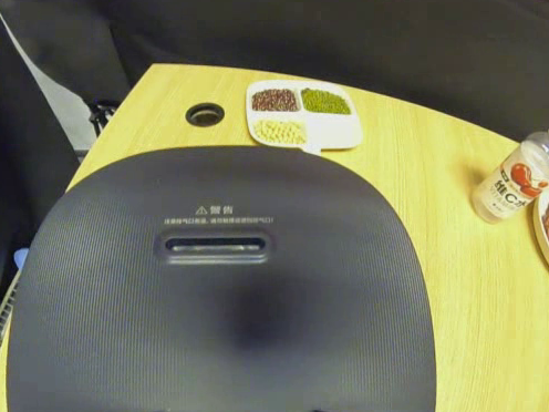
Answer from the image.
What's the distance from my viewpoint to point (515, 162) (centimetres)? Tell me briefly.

Close to 35.9 cm.

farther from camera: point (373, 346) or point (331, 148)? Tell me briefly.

point (331, 148)

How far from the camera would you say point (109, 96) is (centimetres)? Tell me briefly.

About 91.8 cm from the camera.

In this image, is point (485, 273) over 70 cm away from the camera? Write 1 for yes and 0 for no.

0

